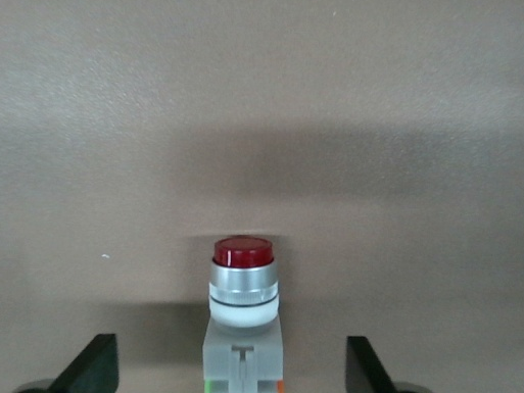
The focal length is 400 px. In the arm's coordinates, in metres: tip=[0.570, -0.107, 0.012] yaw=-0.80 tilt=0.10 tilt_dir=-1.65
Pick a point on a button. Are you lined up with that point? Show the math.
Button: at (243, 317)
Where the gripper would land: (231, 359)
Error right in the picture ≈ 0.005 m
Error up in the picture ≈ 0.023 m
Picture right, in the arm's axes = (cos(yaw), sin(yaw)) = (cos(-0.80), sin(-0.80)) = (0.697, -0.717)
Picture up, in the arm's axes = (-sin(yaw), cos(yaw)) = (0.717, 0.697)
Move = error right * picture right + error up * picture up = 0.005 * (0.697, -0.717) + 0.023 * (0.717, 0.697) = (0.020, 0.012) m
Target = tip + move = (0.570, -0.107) + (0.020, 0.012) = (0.590, -0.095) m
Length of the move = sqrt(0.020^2 + 0.012^2) = 0.023 m
Lined up (within 0.02 m)? 0.023 >= 0.02, so no
